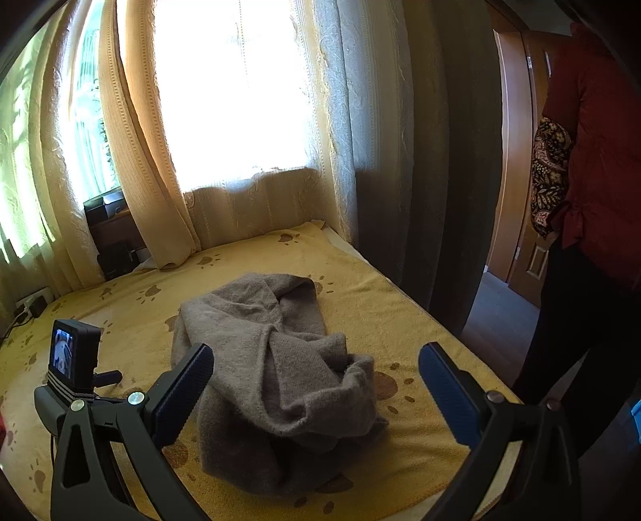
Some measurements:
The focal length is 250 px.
Query: I'd like the distance from the camera to the yellow paw-print bedspread at x=401, y=304. In cm, please. Leave out the unit.
Result: 36.8
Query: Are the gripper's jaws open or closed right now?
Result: The gripper's jaws are wide open.
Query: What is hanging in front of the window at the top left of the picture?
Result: Light-coloured curtains are hanging there.
Query: Length of the straight line joining the surface at x=313, y=159 and the grey knitted garment at x=280, y=373? In cm, please. Leave out the unit.
Result: 54.1
Query: Tell me how far it is between the surface at x=340, y=161 and the yellow paw-print bedspread at x=401, y=304. In cm, please. Leave out the unit.
Result: 30.8
Query: What is the distance between the camera and the grey knitted garment at x=280, y=373? In cm, please. Leave out the unit.
Result: 18.3
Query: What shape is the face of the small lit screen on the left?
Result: The screen's face is roughly rectangular.
